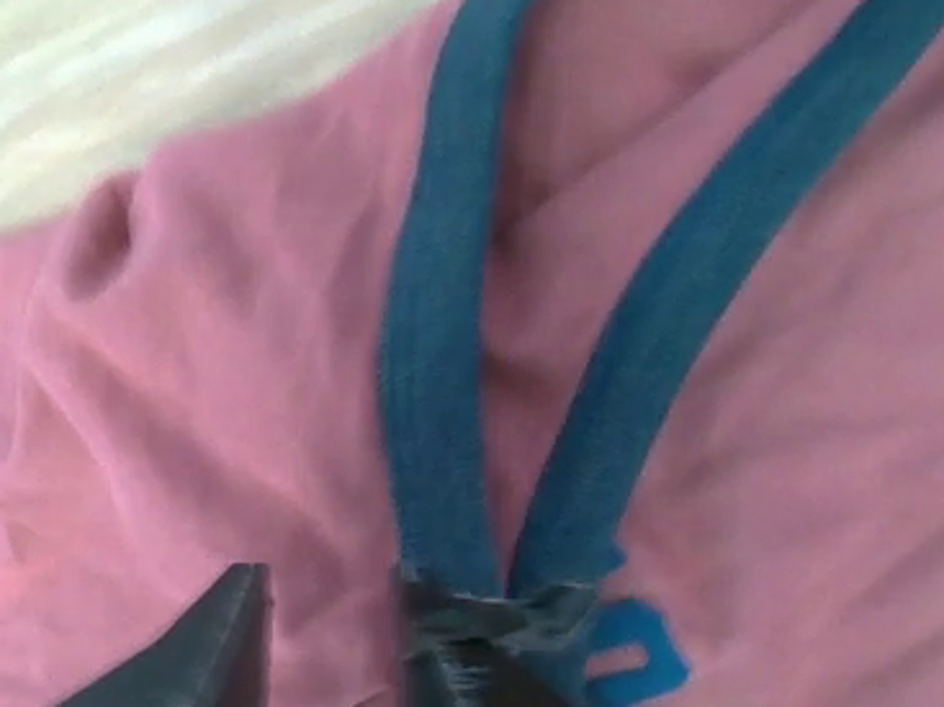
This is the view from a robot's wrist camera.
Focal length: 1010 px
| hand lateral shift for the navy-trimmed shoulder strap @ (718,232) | Right 6 cm. |
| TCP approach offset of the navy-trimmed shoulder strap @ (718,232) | 4 cm. |
